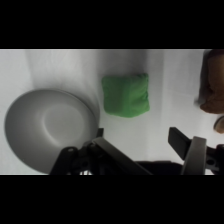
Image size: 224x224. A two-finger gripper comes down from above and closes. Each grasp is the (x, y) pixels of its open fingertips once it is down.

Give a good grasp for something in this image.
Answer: [[123, 73], [124, 118]]

